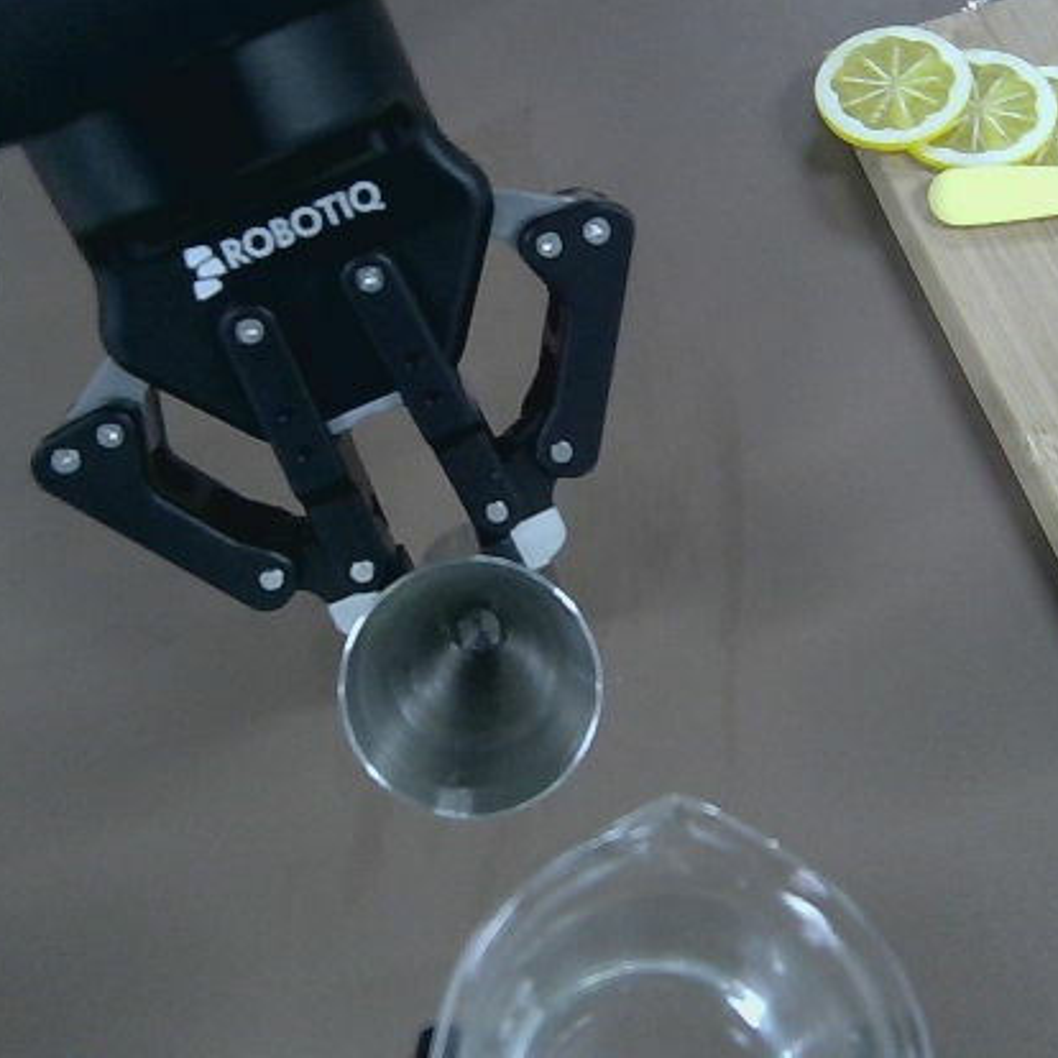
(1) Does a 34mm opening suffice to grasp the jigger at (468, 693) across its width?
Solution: no
